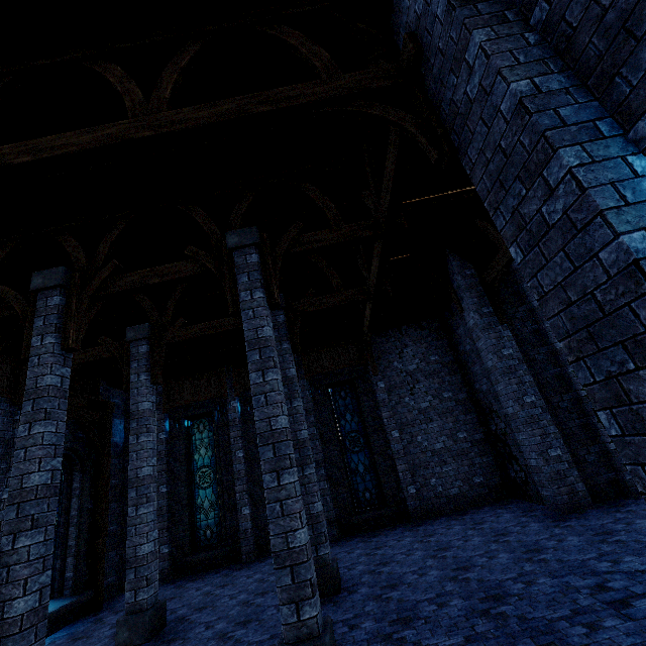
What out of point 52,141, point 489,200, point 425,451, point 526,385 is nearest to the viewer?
point 489,200

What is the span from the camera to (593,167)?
2.21 metres

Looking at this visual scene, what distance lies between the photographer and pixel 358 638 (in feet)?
16.2

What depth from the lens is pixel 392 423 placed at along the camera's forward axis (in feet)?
41.0

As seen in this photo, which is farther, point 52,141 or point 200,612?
point 200,612

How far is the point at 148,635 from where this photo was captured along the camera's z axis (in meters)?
6.61

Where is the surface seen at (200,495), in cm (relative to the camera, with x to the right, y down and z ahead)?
(-472, 663, 1244)

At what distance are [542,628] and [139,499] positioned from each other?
8.01 metres

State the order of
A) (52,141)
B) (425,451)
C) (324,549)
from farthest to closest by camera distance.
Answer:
(425,451) → (324,549) → (52,141)

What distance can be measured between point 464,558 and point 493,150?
7993 millimetres

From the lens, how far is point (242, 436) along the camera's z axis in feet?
42.3

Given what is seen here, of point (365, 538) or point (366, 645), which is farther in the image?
point (365, 538)

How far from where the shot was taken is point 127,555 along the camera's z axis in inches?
285

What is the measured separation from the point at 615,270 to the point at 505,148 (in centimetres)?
143

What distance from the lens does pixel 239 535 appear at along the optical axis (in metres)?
11.6

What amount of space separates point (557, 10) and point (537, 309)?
31.6 ft

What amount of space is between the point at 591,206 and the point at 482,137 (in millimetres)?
1405

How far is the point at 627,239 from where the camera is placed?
1981 millimetres

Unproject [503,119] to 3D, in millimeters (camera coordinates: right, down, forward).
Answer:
(1548, -1748, 2775)

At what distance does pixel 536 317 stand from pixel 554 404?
2758 millimetres

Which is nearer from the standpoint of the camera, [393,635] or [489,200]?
[489,200]

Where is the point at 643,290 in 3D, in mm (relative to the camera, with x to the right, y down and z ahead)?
(1920, -197, 1936)

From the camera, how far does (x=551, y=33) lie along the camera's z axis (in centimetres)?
270
